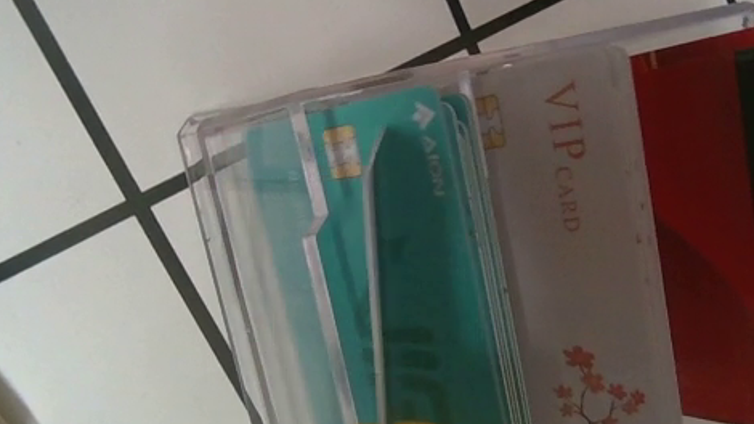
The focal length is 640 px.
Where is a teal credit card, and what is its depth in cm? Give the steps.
Pixel: (445, 378)
Opposite edges: (330, 296), (481, 266)
Size in the image = sqrt((481 - 330)^2 + (296 - 266)^2) = 154 px
Real size: about 3.1 cm
Depth = focal length * real size / size in the image = 640 * 3.1 / 154 = 12.9 cm
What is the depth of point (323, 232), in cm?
12.7
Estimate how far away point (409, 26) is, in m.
0.172
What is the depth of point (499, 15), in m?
0.182
